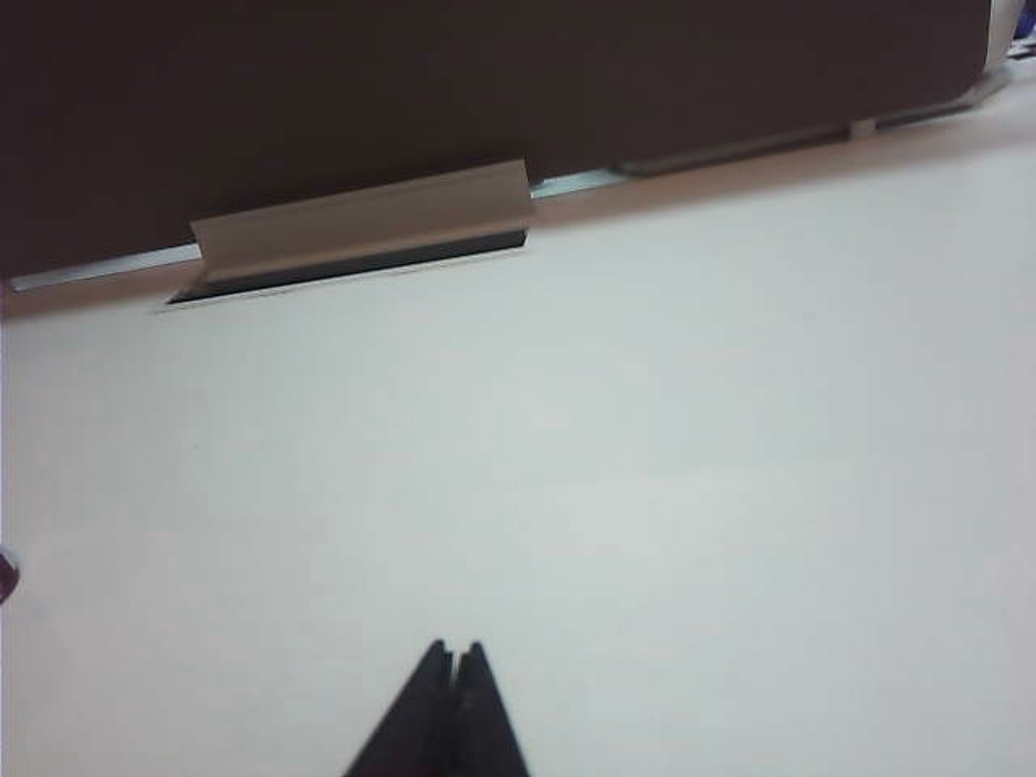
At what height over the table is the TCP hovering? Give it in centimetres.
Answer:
14.5 centimetres
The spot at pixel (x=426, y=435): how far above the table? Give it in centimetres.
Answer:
0.0 centimetres
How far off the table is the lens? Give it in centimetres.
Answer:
22.1 centimetres
